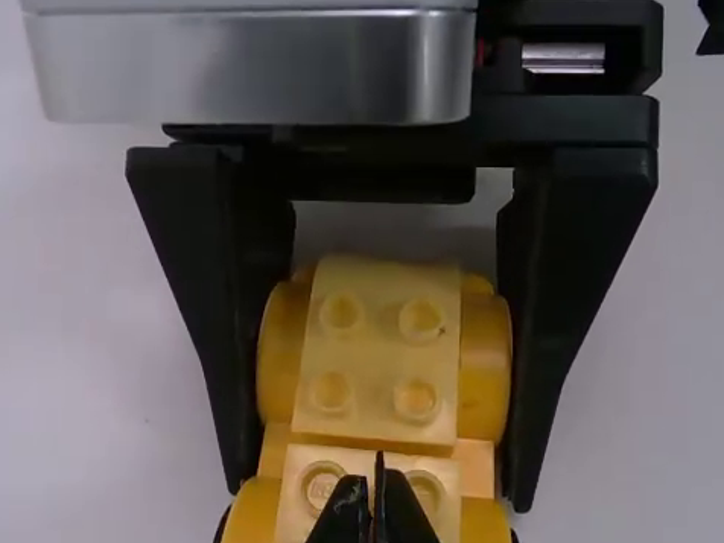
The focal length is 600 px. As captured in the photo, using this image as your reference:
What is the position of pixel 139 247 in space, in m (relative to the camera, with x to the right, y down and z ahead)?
(-0.069, -0.007, 0.183)

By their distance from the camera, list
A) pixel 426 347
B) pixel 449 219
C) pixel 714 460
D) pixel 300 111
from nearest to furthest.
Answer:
pixel 300 111, pixel 426 347, pixel 714 460, pixel 449 219

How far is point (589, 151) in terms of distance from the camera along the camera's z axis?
0.099 meters

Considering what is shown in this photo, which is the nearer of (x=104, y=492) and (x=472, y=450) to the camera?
(x=472, y=450)

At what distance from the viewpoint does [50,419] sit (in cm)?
15.5

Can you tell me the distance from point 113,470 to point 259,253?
0.070 m

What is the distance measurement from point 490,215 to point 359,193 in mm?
51

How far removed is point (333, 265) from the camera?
13.2cm

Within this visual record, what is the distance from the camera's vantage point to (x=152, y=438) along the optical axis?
152 millimetres

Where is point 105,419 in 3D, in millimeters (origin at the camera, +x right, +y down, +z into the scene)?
(-68, 39, 155)

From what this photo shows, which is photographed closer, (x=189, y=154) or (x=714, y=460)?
(x=189, y=154)

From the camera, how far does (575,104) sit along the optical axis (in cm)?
10.0

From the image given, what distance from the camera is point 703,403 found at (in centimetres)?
15.2

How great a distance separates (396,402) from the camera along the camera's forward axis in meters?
0.114

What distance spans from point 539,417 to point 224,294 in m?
0.069

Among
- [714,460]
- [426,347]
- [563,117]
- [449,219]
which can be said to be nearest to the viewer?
[563,117]

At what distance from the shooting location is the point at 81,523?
141 mm

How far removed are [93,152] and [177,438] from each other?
0.108 m

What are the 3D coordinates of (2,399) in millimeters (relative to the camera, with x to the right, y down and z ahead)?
(-97, 35, 158)

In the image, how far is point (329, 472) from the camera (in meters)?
0.112

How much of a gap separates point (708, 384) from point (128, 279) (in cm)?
16.5

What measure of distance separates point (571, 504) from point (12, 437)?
0.143 m

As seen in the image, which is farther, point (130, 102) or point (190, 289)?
point (190, 289)
